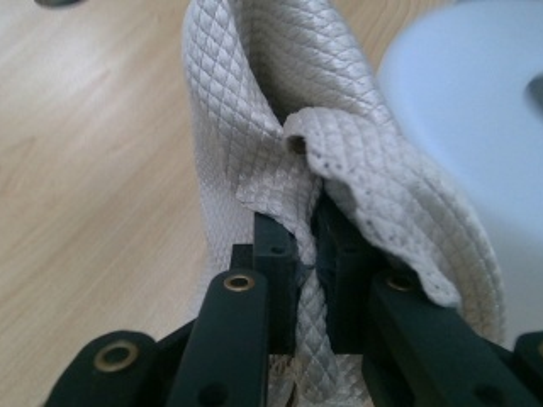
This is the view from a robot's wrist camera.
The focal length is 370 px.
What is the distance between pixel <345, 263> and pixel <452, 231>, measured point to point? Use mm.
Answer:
21 millimeters
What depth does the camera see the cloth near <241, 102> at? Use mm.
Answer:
82 millimeters
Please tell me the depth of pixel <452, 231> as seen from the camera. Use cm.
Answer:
6.9 centimeters
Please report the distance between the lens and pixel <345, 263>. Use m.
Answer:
0.075 meters
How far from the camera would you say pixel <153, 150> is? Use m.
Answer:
0.222 meters
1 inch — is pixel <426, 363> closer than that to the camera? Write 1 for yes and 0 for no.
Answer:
0
